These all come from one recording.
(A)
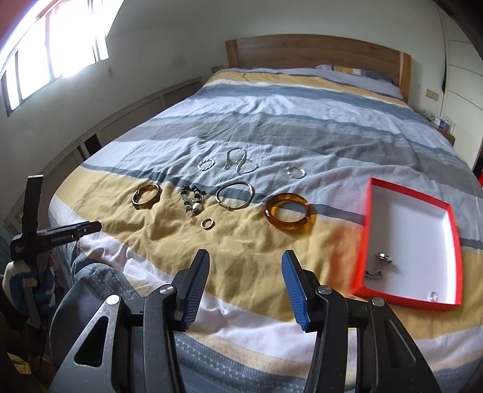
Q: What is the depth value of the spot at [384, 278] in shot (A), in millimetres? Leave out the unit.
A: 195
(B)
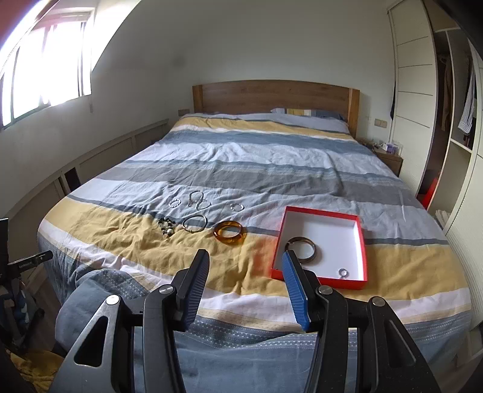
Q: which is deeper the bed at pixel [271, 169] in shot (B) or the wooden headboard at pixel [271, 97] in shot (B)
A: wooden headboard
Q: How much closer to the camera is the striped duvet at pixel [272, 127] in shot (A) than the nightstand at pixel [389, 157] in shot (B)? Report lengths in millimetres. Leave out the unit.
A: 862
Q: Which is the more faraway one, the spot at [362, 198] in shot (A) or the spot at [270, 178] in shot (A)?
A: spot at [270, 178] in shot (A)
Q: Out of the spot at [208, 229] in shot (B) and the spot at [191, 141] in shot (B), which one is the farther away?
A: spot at [191, 141] in shot (B)
